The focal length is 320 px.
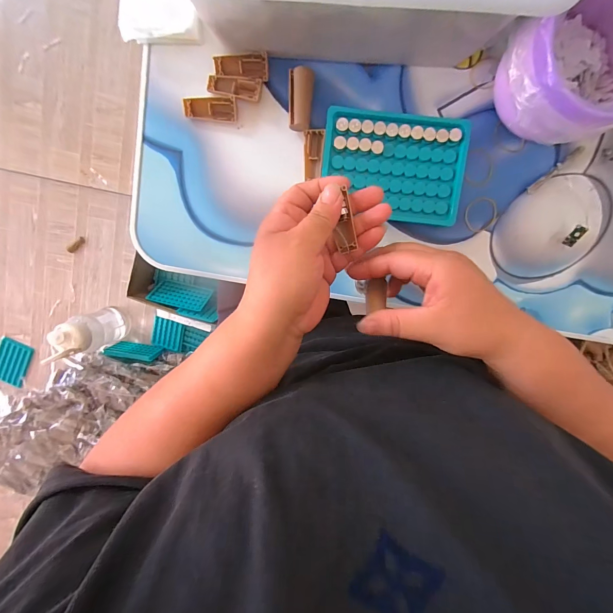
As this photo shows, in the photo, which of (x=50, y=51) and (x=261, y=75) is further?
(x=50, y=51)

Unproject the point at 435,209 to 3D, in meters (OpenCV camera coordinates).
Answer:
(0.123, -0.093, 0.303)

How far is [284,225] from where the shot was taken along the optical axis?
228mm

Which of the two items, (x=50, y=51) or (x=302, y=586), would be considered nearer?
(x=302, y=586)

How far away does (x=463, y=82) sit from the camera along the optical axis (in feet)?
0.988

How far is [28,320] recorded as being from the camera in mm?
864

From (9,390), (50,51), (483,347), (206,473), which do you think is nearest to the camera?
(206,473)

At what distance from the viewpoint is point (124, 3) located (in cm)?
27.3

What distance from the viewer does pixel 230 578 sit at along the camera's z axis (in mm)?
142

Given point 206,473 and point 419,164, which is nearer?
point 206,473

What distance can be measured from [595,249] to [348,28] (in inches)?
12.73

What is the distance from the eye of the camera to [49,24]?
745 millimetres

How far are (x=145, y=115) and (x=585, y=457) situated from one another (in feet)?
1.451

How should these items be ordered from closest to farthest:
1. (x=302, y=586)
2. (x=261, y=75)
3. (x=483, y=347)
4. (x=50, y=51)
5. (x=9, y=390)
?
(x=302, y=586), (x=483, y=347), (x=261, y=75), (x=9, y=390), (x=50, y=51)

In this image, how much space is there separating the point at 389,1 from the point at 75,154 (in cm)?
88.4

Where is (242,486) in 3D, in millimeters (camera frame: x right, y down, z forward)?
(-35, 99, 174)

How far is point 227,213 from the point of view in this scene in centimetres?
31.8

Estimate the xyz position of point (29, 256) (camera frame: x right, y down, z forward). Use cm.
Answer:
(-73.1, -13.2, 83.1)

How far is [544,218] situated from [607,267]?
87mm

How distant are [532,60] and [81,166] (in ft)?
3.092

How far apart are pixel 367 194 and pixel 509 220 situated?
17.5 cm

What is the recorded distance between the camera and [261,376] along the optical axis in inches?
9.20

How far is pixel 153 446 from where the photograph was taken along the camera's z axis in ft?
0.761
